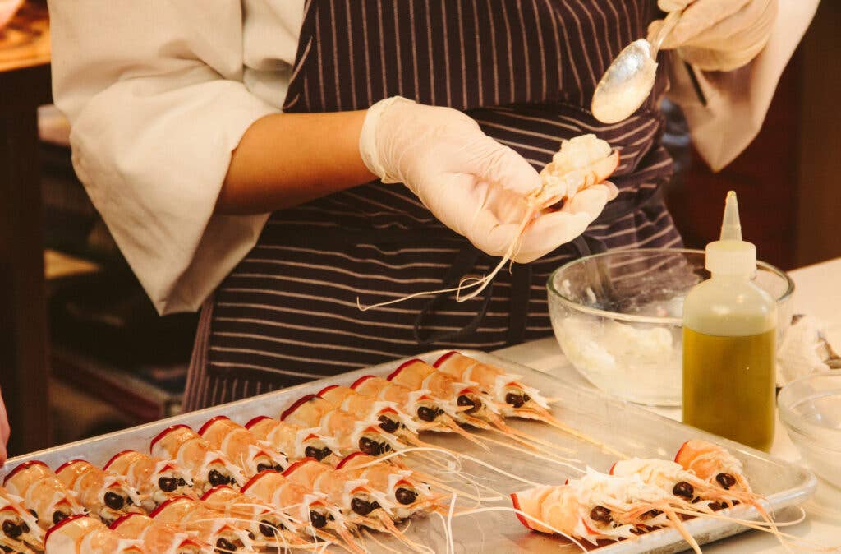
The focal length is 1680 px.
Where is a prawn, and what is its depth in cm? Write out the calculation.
Position in the image: (549, 198)
Edges: (359, 309), (608, 145)
Apparent size = sqrt((608 - 359)^2 + (309 - 145)^2) = 298 px
Physical size ≈ 22.6 cm
Depth = focal length * physical size / apparent size = 1680 * 22.6 / 298 = 127.4 cm
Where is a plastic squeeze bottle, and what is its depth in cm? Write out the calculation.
Position in the image: (731, 344)
Edges: (728, 193), (731, 438)
Apparent size = sqrt((731 - 728)^2 + (438 - 193)^2) = 245 px
Physical size ≈ 17.5 cm
Depth = focal length * physical size / apparent size = 1680 * 17.5 / 245 = 120.0 cm
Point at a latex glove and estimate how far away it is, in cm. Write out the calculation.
Position in the image: (468, 177)
Edges: (365, 118), (572, 238)
Apparent size = sqrt((572 - 365)^2 + (238 - 118)^2) = 239 px
Physical size ≈ 18.4 cm
Depth = focal length * physical size / apparent size = 1680 * 18.4 / 239 = 129.3 cm
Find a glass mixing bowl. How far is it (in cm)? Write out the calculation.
Position in the image: (637, 317)
Edges: (555, 334), (792, 285)
Apparent size = sqrt((792 - 555)^2 + (334 - 285)^2) = 242 px
Physical size ≈ 19.4 cm
Depth = focal length * physical size / apparent size = 1680 * 19.4 / 242 = 134.7 cm
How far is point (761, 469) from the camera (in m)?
1.156
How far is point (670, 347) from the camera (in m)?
1.295
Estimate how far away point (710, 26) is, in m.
1.447
